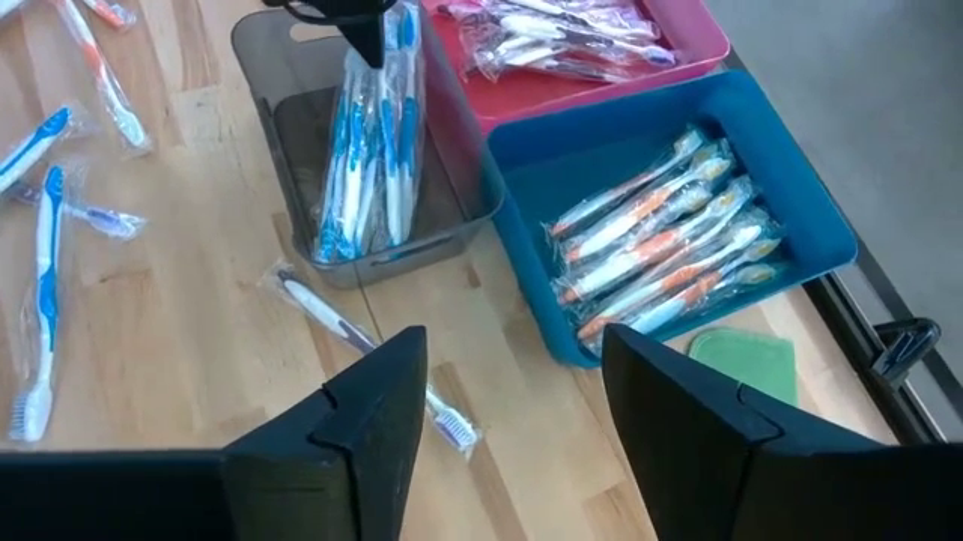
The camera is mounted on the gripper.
What's the camera's distance to the toothbrush seen at x=35, y=400? Give it in centimeters. Just the number.
30.3

lateral/vertical alignment correction for the toothbrush seen at x=35, y=400
Give it in centimeters.
left by 28.8, down by 13.0

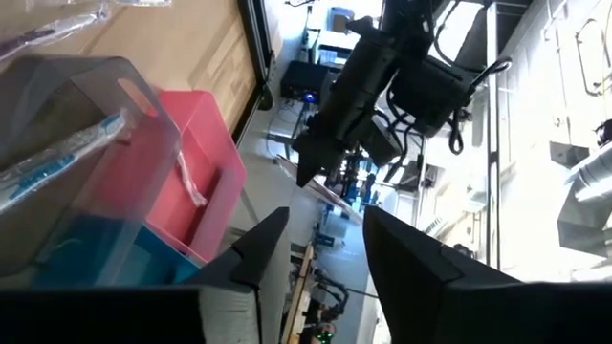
What's the camera's distance to the toothbrush seen at x=20, y=182? Give it in centimeters. Just the number.
24.8

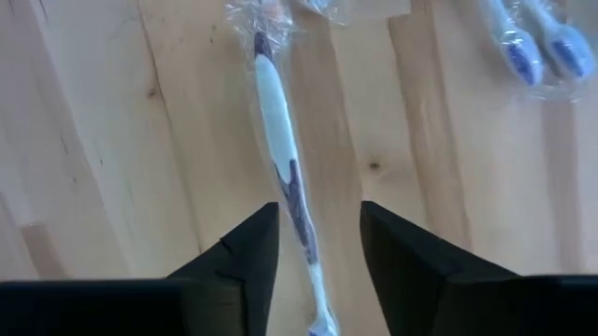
What's the camera's distance to the toothbrush seen at x=565, y=41? Give it in centimeters. Just the number.
15.3

